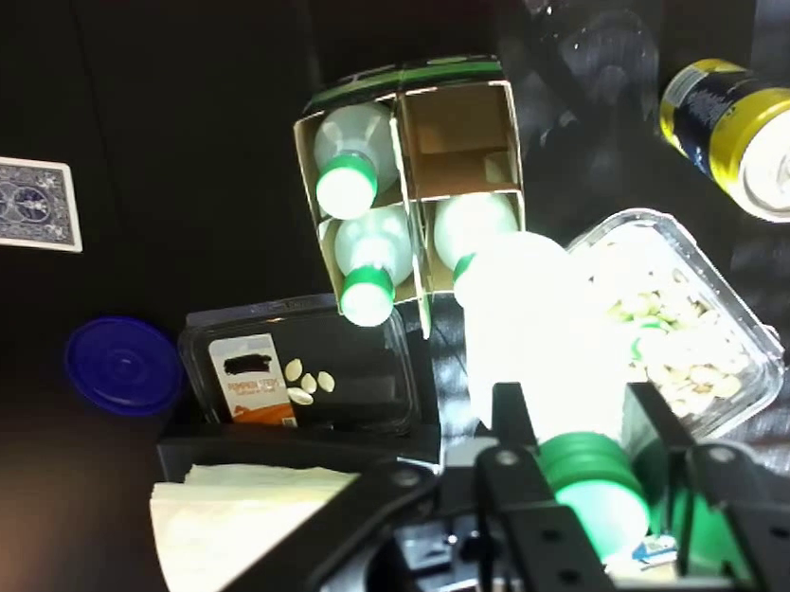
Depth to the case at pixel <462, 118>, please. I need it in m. ~0.362 m
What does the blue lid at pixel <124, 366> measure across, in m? ~0.092 m
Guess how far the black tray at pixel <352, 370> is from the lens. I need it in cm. ~54.4 cm
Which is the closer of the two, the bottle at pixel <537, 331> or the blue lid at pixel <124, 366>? the bottle
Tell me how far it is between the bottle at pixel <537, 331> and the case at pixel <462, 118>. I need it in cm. ~20.4 cm
